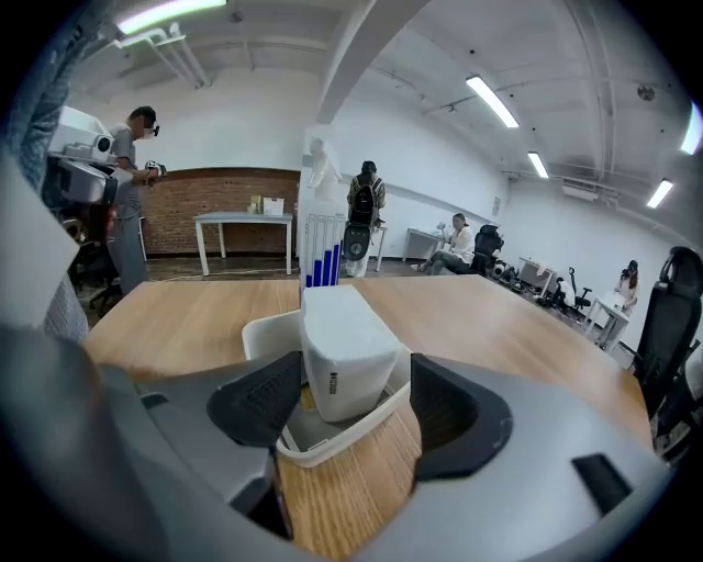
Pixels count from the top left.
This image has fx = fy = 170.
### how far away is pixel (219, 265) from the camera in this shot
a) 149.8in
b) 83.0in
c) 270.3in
b

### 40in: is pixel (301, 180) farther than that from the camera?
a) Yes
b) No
a

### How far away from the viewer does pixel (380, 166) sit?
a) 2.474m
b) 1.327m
a

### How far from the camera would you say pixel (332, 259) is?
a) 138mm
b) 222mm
b

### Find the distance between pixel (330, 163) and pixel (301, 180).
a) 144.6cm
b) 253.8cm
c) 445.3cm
b

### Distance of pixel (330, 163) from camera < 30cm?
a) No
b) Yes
b

